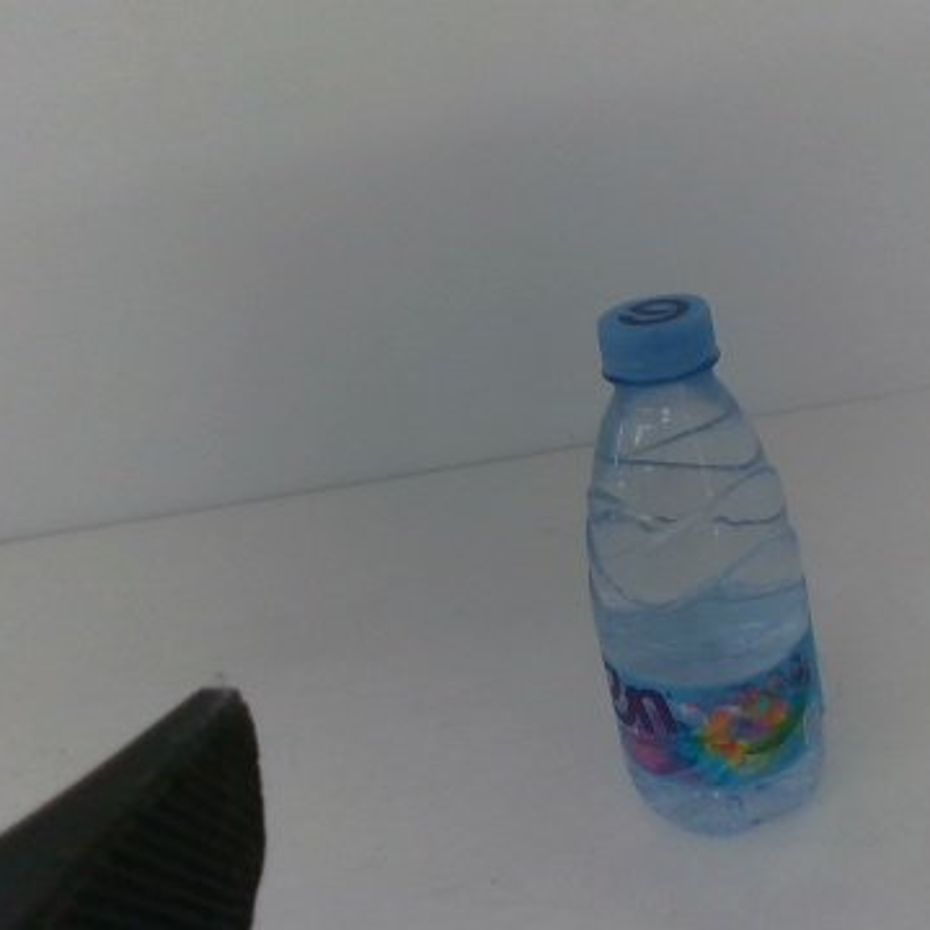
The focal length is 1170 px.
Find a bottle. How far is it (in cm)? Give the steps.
Location: (693, 546)
Edges: (591, 585), (796, 544)
Span in the image = sqrt((796 - 591)^2 + (585 - 544)^2) = 209 px
Actual span ≈ 6.2 cm
Distance from the camera = focal length * actual span / span in the image = 1170 * 6.2 / 209 = 34.7 cm
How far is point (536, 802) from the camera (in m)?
0.40
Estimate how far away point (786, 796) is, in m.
0.37
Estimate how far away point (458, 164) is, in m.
0.59
